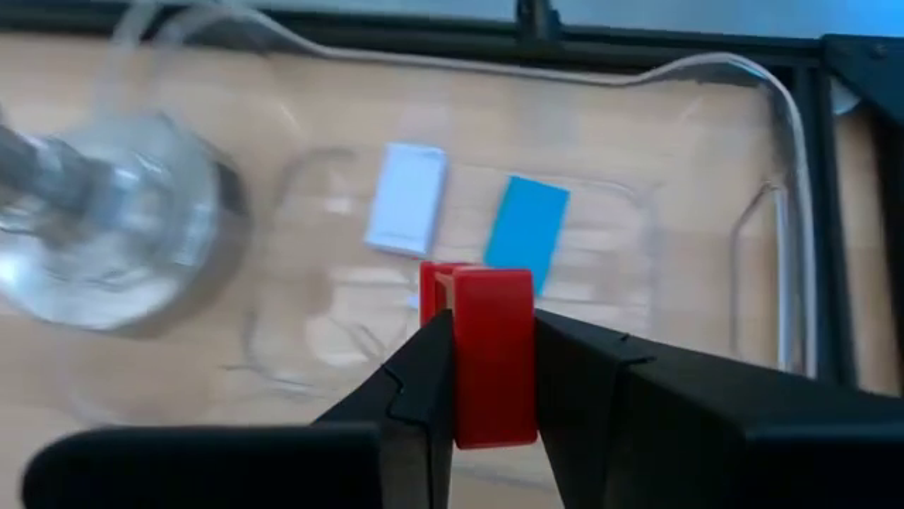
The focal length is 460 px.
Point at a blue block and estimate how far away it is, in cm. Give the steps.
Position in the image: (526, 232)
Edge pixels: (494, 225), (557, 244)
Size in the image = sqrt((557 - 494)^2 + (244 - 225)^2) = 66 px
Real size ≈ 3.6 cm
Depth = focal length * real size / size in the image = 460 * 3.6 / 66 = 25.1 cm
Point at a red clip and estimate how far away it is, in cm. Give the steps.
Position in the image: (493, 344)
Edge pixels: (475, 266), (481, 447)
Size in the image = sqrt((481 - 475)^2 + (447 - 266)^2) = 181 px
Real size ≈ 3.5 cm
Depth = focal length * real size / size in the image = 460 * 3.5 / 181 = 8.9 cm
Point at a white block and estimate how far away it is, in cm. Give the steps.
Position in the image: (407, 197)
Edge pixels: (396, 251), (419, 144)
Size in the image = sqrt((419 - 396)^2 + (251 - 144)^2) = 109 px
Real size ≈ 6.5 cm
Depth = focal length * real size / size in the image = 460 * 6.5 / 109 = 27.4 cm
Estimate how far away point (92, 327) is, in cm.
23.5
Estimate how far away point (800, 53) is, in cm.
27.0
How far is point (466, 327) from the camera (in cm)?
8.9
